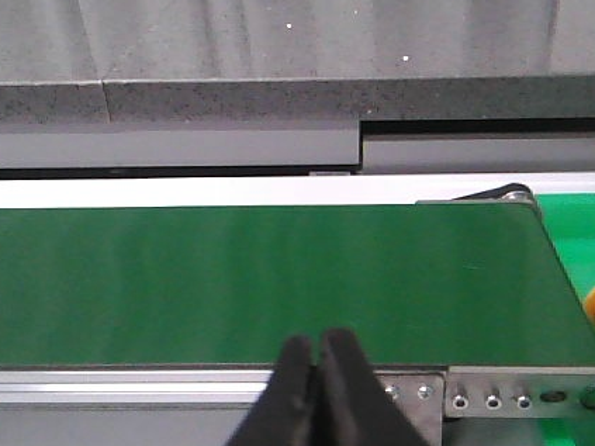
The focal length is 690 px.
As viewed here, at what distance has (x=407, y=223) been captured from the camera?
0.428m

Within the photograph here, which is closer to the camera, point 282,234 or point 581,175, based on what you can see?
point 282,234

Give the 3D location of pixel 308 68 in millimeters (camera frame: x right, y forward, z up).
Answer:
(10, 606, 136)

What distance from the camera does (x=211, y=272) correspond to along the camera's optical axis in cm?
39.3

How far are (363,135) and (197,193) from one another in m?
0.162

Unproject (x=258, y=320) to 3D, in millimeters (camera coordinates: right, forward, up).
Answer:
(-20, 355, -49)

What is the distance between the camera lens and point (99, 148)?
642 mm

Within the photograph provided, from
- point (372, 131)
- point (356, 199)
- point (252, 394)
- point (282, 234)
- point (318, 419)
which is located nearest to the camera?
point (318, 419)

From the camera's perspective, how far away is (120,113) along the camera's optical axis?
0.607 m

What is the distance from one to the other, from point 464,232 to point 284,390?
339 millimetres

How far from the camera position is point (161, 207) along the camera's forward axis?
455 mm

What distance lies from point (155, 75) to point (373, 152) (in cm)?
20.6

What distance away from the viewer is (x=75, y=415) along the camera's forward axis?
1.319ft

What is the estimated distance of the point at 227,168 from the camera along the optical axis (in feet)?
2.128

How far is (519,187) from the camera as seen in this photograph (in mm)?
458

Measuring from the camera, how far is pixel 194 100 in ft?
1.958

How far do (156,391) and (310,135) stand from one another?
0.341 m

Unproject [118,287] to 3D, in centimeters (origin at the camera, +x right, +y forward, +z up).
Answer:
(-9.8, 38.5, -3.5)

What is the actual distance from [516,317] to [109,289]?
0.216 meters

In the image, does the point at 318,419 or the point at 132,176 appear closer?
the point at 318,419

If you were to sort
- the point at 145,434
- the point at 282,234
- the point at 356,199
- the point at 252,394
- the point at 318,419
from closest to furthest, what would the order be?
1. the point at 318,419
2. the point at 252,394
3. the point at 145,434
4. the point at 282,234
5. the point at 356,199

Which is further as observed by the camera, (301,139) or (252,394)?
(301,139)

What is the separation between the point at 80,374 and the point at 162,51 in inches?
15.94
